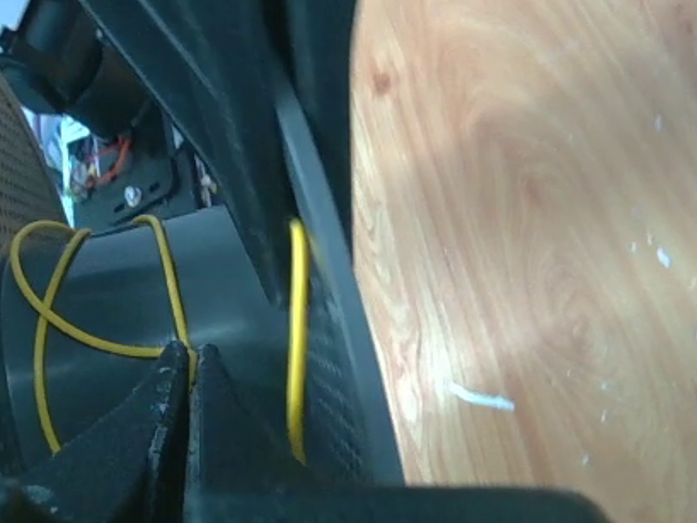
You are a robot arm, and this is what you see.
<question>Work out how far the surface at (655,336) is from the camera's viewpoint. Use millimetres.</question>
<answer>359 millimetres</answer>
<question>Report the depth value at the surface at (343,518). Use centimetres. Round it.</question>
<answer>3 centimetres</answer>
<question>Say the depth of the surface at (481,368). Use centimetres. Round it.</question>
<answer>39 centimetres</answer>
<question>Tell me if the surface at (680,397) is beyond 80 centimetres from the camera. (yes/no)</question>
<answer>no</answer>
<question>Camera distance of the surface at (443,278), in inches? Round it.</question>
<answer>16 inches</answer>
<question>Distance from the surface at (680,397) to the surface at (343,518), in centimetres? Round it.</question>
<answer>35 centimetres</answer>
